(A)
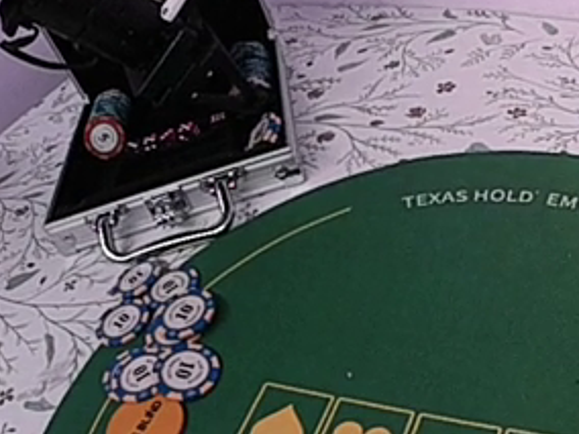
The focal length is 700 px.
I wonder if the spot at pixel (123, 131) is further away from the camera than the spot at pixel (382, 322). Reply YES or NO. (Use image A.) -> YES.
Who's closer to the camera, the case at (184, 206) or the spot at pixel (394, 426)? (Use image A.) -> The spot at pixel (394, 426).
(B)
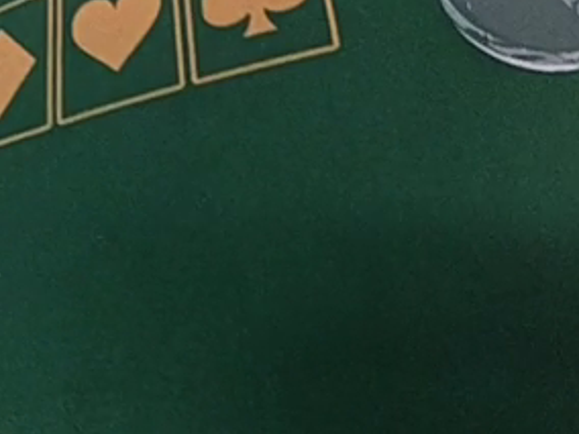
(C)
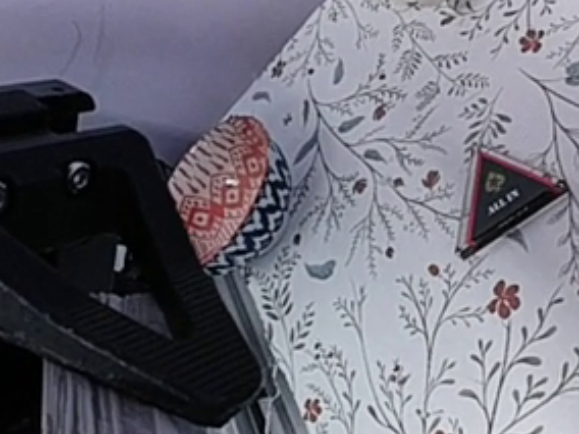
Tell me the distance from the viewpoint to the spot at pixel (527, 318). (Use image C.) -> 31.2 centimeters.
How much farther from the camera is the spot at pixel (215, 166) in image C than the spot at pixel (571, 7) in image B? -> 32.8 centimeters.
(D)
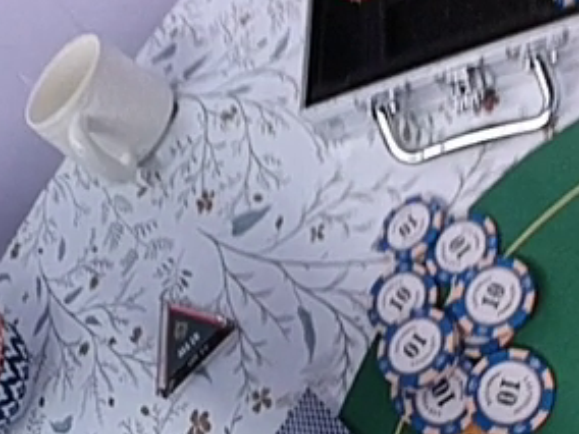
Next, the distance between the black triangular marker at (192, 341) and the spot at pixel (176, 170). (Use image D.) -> 16.1 centimeters.
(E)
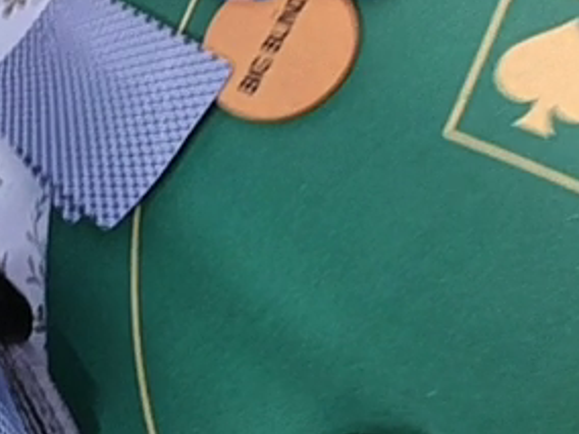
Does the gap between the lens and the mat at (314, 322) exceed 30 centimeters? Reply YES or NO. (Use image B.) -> NO.
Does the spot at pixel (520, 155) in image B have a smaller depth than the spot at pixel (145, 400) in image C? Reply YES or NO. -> NO.
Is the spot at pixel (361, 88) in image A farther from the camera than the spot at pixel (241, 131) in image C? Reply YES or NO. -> YES.
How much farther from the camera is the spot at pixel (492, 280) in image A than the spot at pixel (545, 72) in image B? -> 21.2 centimeters.
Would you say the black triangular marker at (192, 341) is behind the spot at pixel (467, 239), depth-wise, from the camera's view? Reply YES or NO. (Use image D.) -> YES.
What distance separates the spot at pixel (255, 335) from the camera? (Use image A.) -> 40.6 centimeters.
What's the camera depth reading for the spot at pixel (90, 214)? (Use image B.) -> 19.2 centimeters.
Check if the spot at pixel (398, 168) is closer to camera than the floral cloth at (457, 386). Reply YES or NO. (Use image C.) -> NO.
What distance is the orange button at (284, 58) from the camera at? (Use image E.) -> 19.9 centimeters.
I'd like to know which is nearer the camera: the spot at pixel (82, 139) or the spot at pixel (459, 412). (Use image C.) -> The spot at pixel (82, 139).
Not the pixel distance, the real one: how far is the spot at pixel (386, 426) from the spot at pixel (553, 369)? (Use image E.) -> 4.5 centimeters.
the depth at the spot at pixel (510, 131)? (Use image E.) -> 17.5 centimeters.
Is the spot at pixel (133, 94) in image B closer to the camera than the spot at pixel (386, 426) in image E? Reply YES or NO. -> NO.
